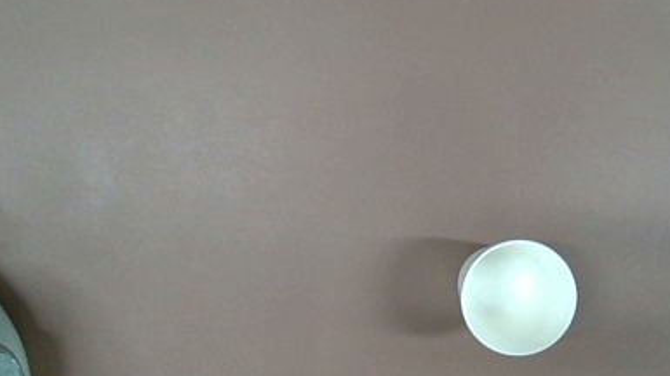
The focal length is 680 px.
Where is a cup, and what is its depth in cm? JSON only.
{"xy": [517, 288], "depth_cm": 47.3}
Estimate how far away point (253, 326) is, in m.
0.525
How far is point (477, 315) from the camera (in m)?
0.465
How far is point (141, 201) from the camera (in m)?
0.516
